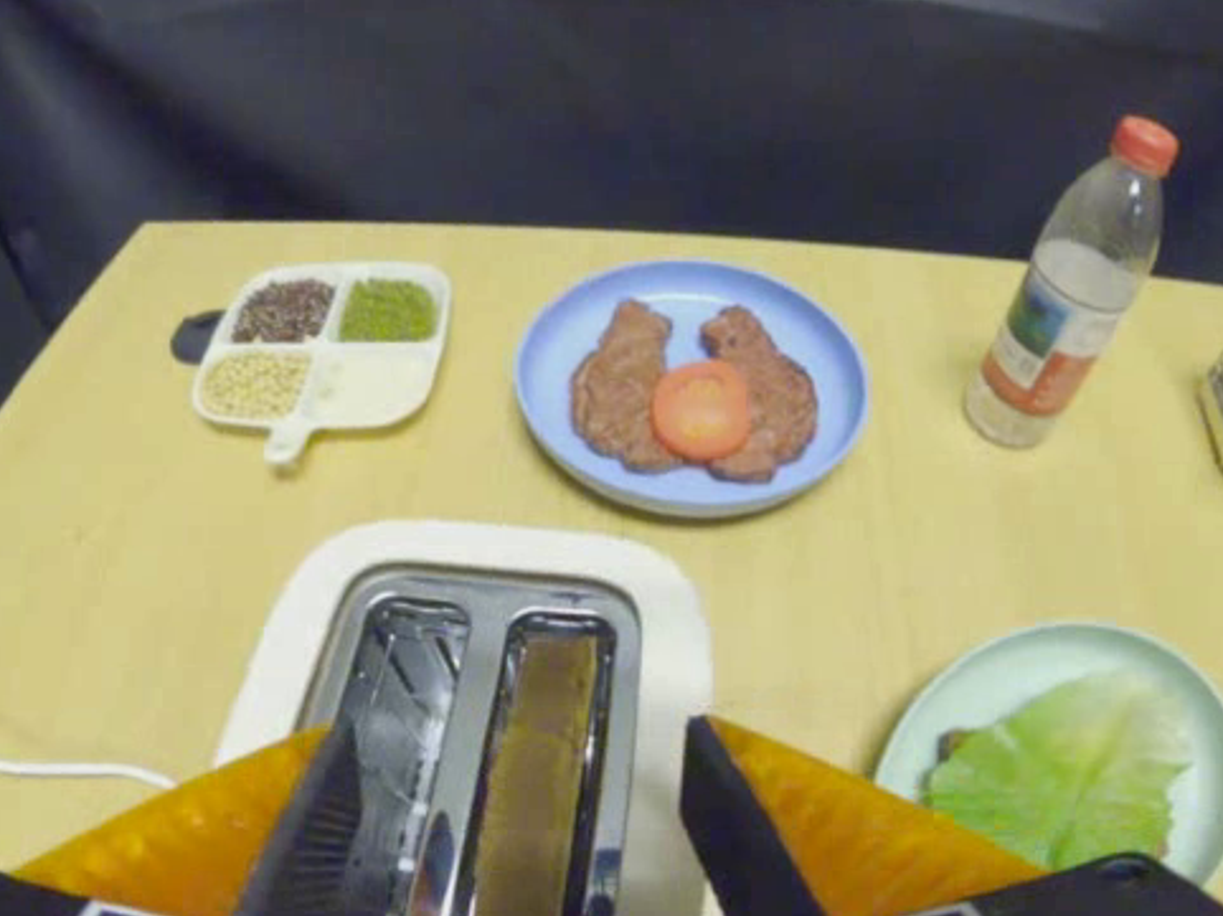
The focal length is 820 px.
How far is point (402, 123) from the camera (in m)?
0.677
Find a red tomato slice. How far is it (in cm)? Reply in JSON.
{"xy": [704, 417], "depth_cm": 43.7}
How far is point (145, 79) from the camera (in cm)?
63.7
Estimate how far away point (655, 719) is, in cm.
17.7
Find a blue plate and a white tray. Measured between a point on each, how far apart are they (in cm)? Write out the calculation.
Blue plate: at (681, 290), depth ≈ 53.7 cm
White tray: at (366, 379), depth ≈ 47.8 cm
Offset across the image ≈ 20.8 cm
Depth offset = 53.7 - 47.8 = 5.9 cm
Distance = √(offset across the image² + depth offset²) = √(20.8² + 5.9²) = 21.6 cm
